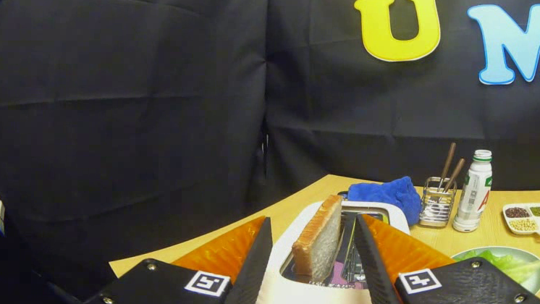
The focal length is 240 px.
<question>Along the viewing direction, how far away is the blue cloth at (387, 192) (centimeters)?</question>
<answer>about 48.7 cm</answer>
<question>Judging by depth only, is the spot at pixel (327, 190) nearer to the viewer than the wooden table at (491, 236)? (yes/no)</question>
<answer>no</answer>
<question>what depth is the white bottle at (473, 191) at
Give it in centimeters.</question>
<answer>about 32.5 cm</answer>
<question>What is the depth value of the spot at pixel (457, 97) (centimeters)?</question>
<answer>about 51.2 cm</answer>
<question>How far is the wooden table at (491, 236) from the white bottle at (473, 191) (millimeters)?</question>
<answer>about 138 mm</answer>
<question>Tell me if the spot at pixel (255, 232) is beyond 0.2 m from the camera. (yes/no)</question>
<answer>no</answer>
